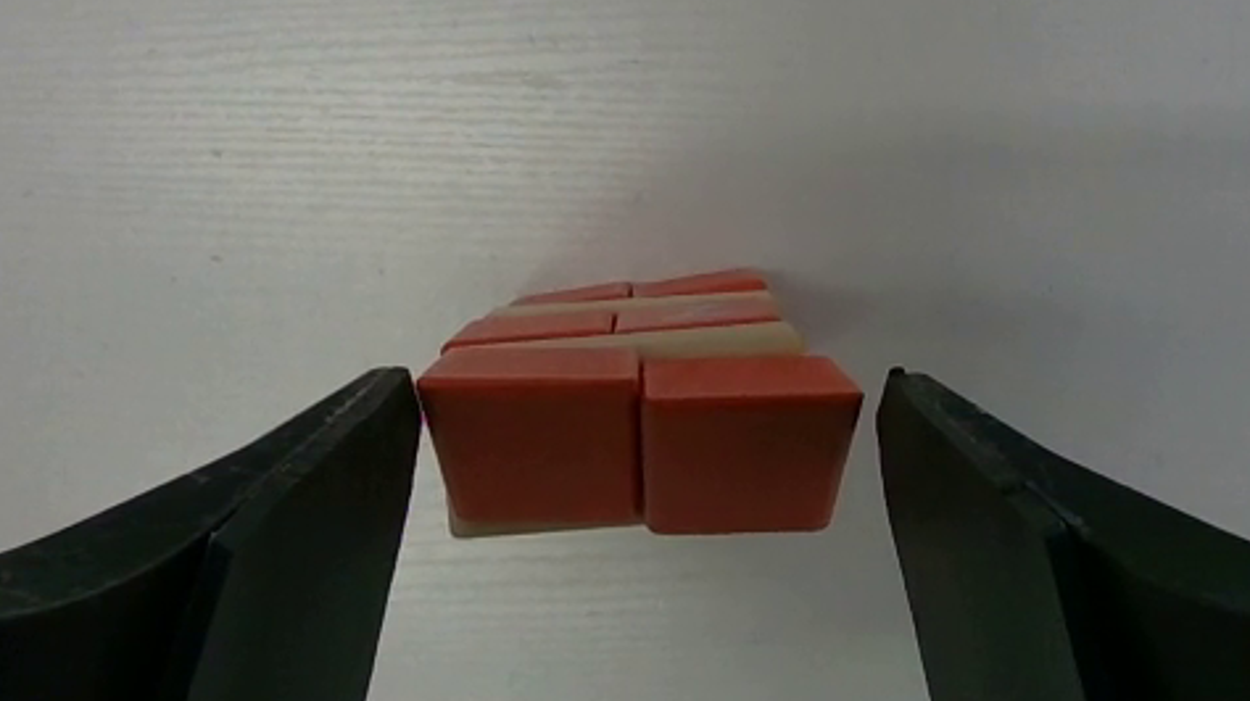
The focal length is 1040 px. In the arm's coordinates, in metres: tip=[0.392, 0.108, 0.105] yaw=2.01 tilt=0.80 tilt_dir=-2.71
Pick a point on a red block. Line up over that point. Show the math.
Red block: pixel (742, 436)
Where the gripper would land: (642, 393)
Error right in the image: about 0.014 m
Error up in the image: about -0.004 m
Image right, in the arm's axes = (cos(yaw), sin(yaw)) = (cos(2.01), sin(2.01)) = (-0.425, 0.905)
Image up, in the arm's axes = (-sin(yaw), cos(yaw)) = (-0.905, -0.425)
Move = error right * image right + error up * image up = 0.014 * (-0.425, 0.905) + (-0.004) * (-0.905, -0.425) = (-0.002, 0.014) m
Goal = tip + move = (0.392, 0.108) + (-0.002, 0.014) = (0.390, 0.122) m
Distance to move = sqrt((-0.002)^2 + 0.014^2) = 0.014 m
Already lined up (within 0.02 m)? 0.014 < 0.02, so yes
